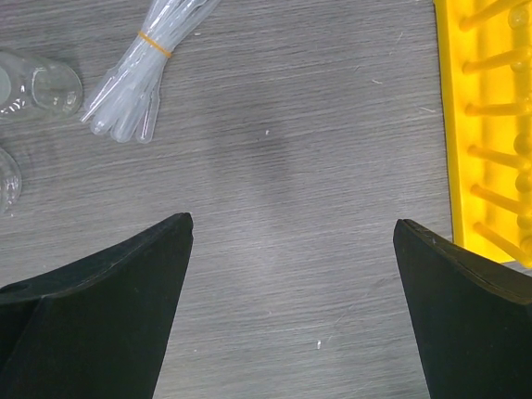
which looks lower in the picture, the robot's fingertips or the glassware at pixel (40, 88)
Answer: the robot's fingertips
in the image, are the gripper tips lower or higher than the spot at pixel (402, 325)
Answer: higher
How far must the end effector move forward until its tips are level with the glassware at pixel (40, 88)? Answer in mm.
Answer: 114
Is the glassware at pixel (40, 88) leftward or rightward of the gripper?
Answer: left
